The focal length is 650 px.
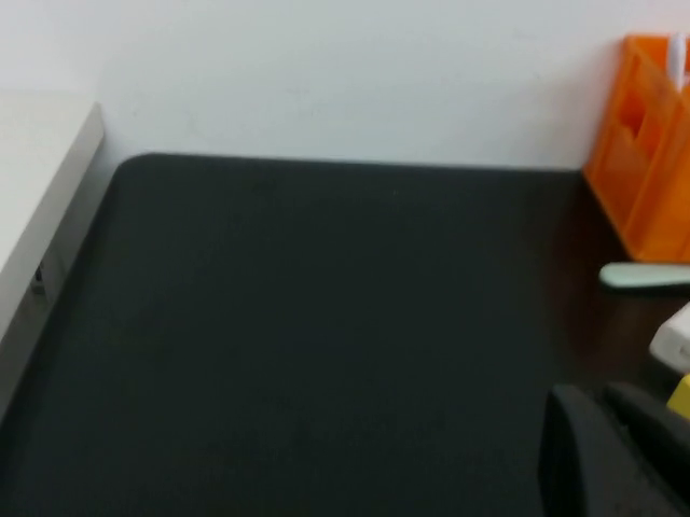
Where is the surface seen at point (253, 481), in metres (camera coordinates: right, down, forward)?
(-0.046, 0.114, 0.346)

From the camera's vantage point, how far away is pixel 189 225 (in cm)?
51.1

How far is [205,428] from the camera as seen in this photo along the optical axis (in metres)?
0.370

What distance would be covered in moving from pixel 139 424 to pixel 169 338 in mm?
66

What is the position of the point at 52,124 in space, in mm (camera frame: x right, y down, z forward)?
(-244, -121, 554)

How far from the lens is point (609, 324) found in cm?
44.3

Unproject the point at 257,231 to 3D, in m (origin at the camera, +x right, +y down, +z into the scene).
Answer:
(-0.066, -0.028, 0.509)

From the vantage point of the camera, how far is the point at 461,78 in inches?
21.43

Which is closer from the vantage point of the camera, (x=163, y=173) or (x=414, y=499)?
(x=414, y=499)

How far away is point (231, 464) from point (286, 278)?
0.153m

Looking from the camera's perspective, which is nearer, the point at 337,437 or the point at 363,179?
the point at 337,437

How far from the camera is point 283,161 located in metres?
0.587

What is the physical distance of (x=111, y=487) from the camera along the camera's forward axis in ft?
1.118

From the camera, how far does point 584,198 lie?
556mm

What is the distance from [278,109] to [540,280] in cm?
26.6

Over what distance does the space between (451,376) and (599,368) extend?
9.5cm

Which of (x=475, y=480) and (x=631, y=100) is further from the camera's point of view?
(x=631, y=100)

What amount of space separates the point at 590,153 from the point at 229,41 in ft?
1.075

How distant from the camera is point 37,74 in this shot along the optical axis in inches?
22.18

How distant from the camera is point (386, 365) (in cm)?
40.8

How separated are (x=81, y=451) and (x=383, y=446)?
165 mm
